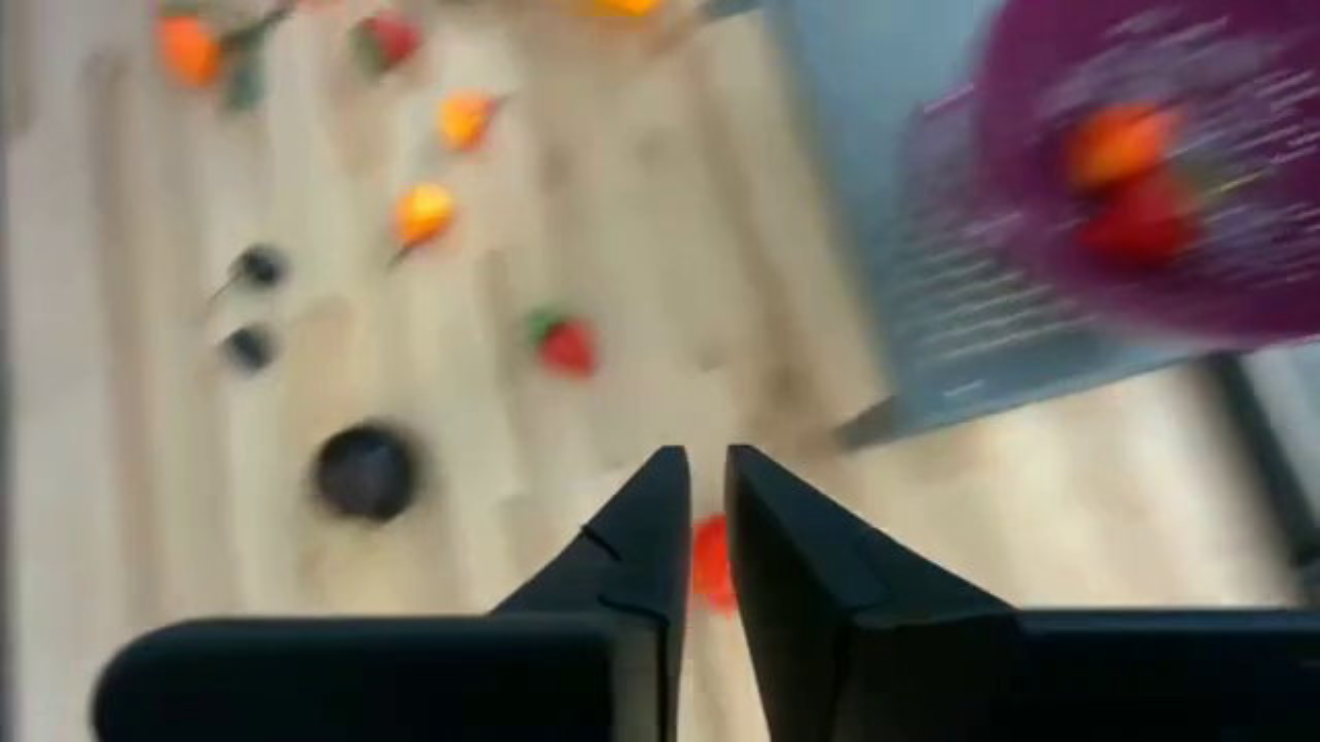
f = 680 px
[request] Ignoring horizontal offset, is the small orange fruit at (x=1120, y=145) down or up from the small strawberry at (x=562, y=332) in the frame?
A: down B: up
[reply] B
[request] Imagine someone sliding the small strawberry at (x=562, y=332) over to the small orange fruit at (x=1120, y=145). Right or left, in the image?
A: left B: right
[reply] B
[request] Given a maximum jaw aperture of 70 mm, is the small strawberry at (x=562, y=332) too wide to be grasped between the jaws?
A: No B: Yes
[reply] A
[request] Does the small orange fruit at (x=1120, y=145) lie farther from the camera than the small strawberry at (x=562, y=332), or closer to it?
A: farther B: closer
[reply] B
